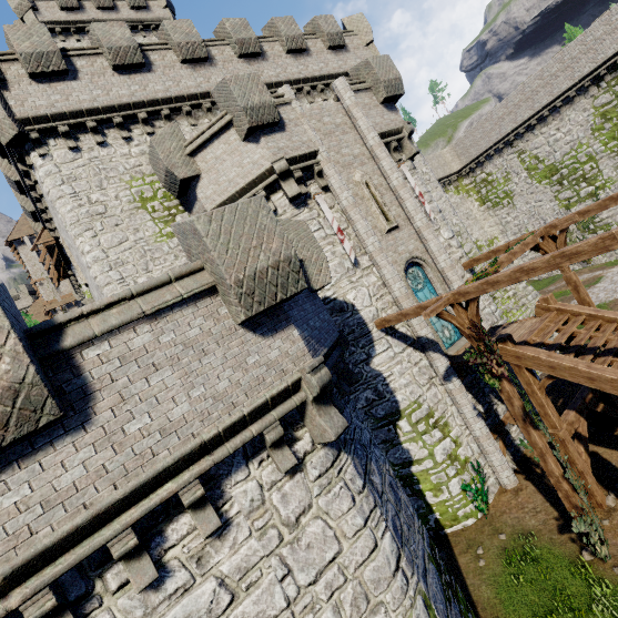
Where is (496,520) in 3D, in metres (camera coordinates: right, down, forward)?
(6.37, 7.22, 12.32)

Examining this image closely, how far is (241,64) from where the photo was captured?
17.3m

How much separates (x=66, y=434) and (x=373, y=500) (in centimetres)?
549

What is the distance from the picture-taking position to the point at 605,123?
27144 millimetres

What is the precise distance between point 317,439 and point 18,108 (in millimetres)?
15385

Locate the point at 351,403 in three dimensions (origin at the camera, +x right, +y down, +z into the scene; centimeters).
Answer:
(105, 237, 896)

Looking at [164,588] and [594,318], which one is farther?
[594,318]

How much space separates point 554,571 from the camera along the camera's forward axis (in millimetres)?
9792

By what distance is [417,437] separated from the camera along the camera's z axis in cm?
1279

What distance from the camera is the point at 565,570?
9672 millimetres

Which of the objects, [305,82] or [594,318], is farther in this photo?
[305,82]

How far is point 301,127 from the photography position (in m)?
13.2

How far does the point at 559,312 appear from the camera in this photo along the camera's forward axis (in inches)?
482

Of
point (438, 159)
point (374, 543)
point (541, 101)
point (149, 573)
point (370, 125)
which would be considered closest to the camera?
point (149, 573)

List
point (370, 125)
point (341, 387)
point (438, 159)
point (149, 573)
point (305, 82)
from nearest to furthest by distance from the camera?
1. point (149, 573)
2. point (341, 387)
3. point (370, 125)
4. point (305, 82)
5. point (438, 159)

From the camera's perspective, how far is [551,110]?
29.1m

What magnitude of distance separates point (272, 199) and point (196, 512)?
10.4 metres

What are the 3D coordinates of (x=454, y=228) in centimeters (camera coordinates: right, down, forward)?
(875, -489, 2168)

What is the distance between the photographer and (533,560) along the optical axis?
1038cm

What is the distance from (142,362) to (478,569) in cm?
1193

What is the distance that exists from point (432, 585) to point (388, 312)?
26.8 ft

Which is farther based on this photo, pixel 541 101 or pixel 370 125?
pixel 541 101

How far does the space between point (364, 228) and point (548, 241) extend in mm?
6476
